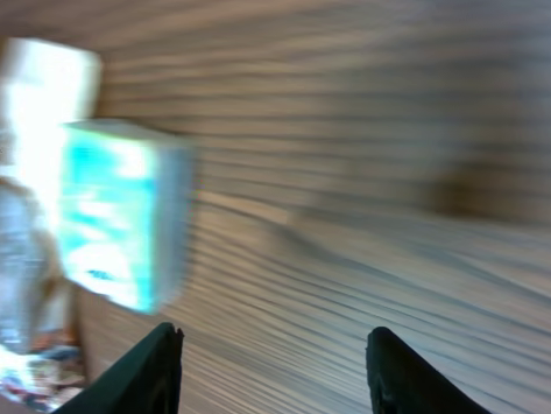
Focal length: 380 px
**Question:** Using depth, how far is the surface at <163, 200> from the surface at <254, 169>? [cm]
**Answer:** 3.8 centimeters.

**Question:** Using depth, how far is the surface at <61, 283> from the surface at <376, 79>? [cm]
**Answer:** 20.1 centimeters.

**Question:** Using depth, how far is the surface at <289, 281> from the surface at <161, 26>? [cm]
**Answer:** 11.6 centimeters.

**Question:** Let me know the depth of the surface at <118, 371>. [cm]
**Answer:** 6.9 centimeters.

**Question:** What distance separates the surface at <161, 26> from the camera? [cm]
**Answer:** 15.2 centimeters.

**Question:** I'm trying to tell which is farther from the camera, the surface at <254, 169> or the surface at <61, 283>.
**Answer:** The surface at <61, 283>.

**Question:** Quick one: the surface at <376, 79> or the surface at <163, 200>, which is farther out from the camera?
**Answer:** The surface at <163, 200>.

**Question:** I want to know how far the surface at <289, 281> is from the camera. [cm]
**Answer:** 15.5 centimeters.

